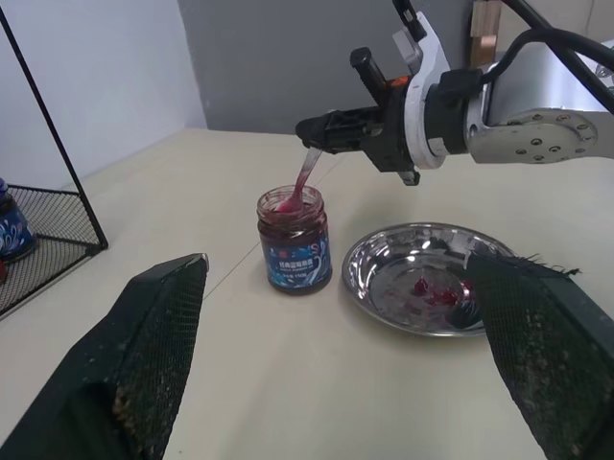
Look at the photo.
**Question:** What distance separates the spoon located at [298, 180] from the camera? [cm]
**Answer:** 30.4

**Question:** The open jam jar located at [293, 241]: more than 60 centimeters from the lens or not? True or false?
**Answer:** false

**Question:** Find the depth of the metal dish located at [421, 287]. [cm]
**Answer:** 29.8

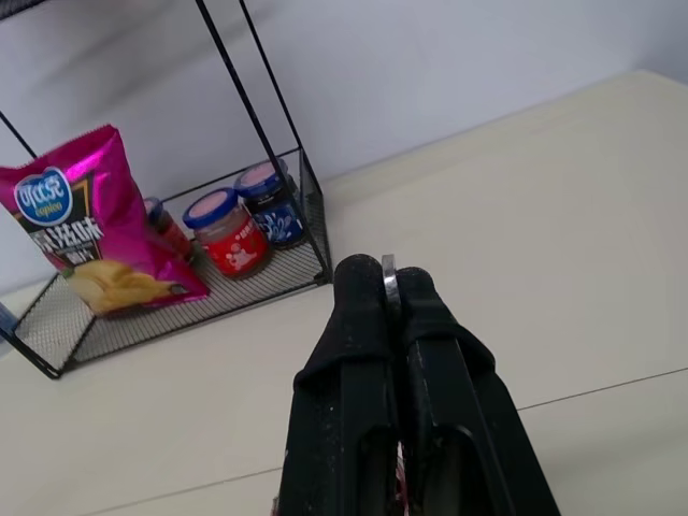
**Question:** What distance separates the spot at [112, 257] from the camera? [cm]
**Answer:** 38.8

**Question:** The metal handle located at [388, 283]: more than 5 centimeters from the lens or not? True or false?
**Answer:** true

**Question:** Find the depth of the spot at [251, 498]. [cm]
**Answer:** 25.0

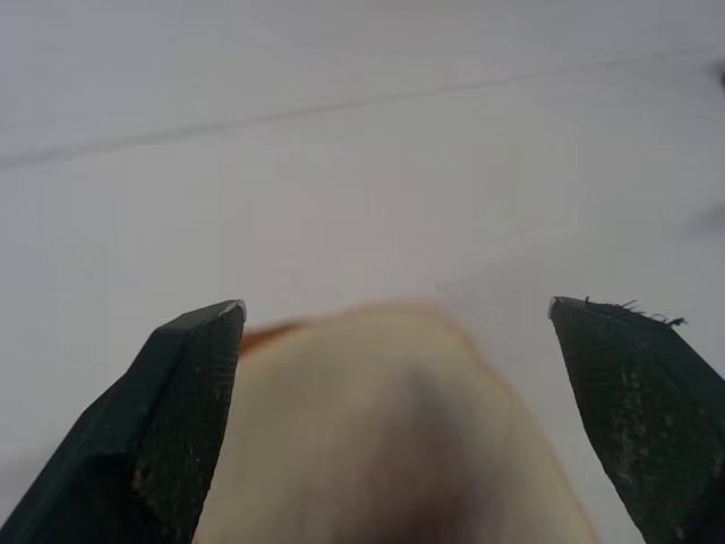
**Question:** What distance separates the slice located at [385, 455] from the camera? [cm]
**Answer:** 14.4

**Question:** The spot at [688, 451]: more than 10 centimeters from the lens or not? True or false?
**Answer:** false

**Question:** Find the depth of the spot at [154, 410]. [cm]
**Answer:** 6.1

